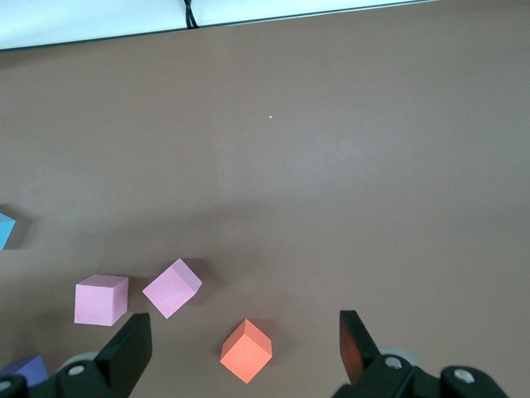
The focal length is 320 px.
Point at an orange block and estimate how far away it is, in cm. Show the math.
Location: (247, 350)
Edge pixels: (230, 369), (262, 333)
Size in the image = √((262 - 230)² + (369 - 333)²) = 48 px
Real size ≈ 7.7 cm
Distance = focal length × real size / size in the image = 320 × 7.7 / 48 = 51.3 cm
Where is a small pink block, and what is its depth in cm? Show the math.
Location: (102, 293)
Edge pixels: (76, 299), (127, 301)
Size in the image = √((127 - 76)² + (301 - 299)²) = 51 px
Real size ≈ 7.9 cm
Distance = focal length × real size / size in the image = 320 × 7.9 / 51 = 49.6 cm
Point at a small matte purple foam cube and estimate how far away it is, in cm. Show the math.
Location: (177, 283)
Edge pixels: (154, 304), (191, 272)
Size in the image = √((191 - 154)² + (304 - 272)²) = 49 px
Real size ≈ 7.5 cm
Distance = focal length × real size / size in the image = 320 × 7.5 / 49 = 49.0 cm
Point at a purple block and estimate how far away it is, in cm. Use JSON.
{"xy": [31, 368], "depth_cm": 54.5}
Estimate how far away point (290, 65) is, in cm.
54.3
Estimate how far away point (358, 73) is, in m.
0.544
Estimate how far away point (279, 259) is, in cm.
56.0
